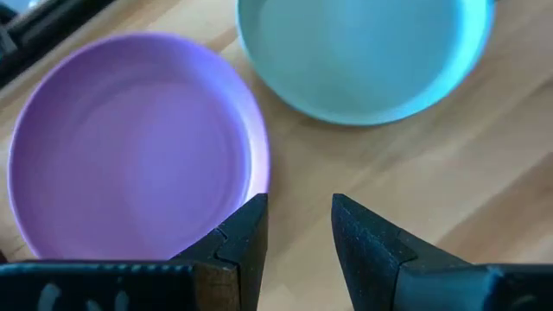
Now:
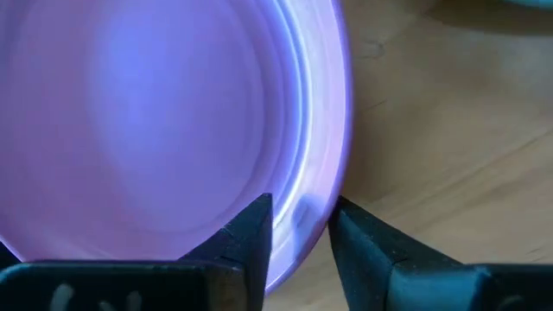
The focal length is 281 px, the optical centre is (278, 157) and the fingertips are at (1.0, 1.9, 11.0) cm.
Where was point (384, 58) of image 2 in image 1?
[283, 143]
